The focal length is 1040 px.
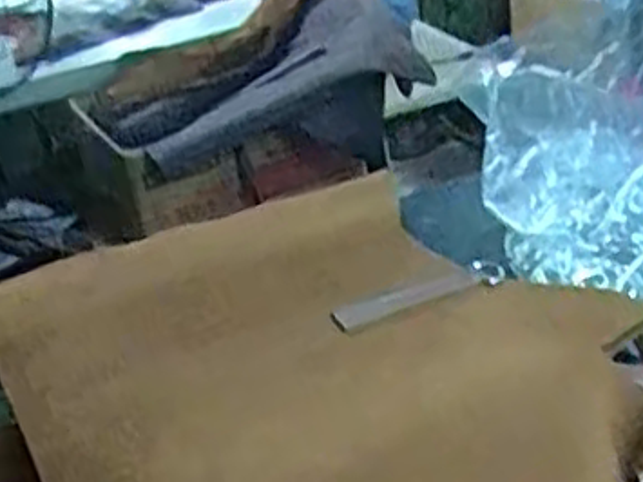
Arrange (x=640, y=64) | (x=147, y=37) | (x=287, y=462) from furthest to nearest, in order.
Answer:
(x=147, y=37) > (x=640, y=64) > (x=287, y=462)

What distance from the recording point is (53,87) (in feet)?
5.847

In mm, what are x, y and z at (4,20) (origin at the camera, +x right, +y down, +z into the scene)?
(-596, -411, 2021)

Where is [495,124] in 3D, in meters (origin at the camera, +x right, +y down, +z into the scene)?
(0.130, -0.087, 0.787)

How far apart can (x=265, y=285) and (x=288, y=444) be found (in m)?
0.171

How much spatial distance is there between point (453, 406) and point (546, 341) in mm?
68

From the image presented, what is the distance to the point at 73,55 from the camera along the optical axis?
1.787 m

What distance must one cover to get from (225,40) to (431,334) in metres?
1.153

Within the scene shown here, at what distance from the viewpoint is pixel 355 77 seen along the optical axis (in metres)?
1.531

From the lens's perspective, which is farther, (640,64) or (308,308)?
(640,64)

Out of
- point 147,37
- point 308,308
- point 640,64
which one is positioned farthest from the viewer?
point 147,37

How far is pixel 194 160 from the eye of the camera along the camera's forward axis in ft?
4.874

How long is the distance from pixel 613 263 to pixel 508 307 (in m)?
0.089

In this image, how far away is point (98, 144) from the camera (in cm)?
164.6

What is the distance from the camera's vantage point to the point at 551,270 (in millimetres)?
670

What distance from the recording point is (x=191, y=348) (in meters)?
0.629

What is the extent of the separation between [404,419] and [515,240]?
20.5 centimetres

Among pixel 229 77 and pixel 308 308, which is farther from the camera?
pixel 229 77

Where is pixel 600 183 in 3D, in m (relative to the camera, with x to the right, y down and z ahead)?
(0.195, -0.039, 0.729)

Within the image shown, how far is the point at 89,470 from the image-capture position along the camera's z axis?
1.817ft

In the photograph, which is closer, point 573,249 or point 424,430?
point 424,430

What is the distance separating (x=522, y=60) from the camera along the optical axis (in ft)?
2.580

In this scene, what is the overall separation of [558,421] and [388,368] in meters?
0.105
